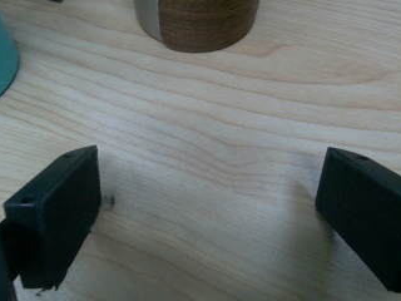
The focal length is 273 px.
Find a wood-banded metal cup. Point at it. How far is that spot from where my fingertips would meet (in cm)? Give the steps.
Where the fingertips would meet: at (202, 166), depth ≈ 11.2 cm
Wood-banded metal cup: at (201, 21), depth ≈ 12.2 cm
Forward = object depth - fingertip depth = 12.2 - 11.2 = 1.0 cm
Right of the fingertips ≈ 0.0 cm
Down from the fingertips ≈ -6.4 cm
Straight-line distance = sqrt(forward^2 + right^2 + down^2) = sqrt(1.0^2 + 0.0^2 + (-6.4)^2) = 6.5 cm
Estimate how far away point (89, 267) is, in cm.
9.3
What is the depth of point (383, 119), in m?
0.120
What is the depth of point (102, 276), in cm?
9.2
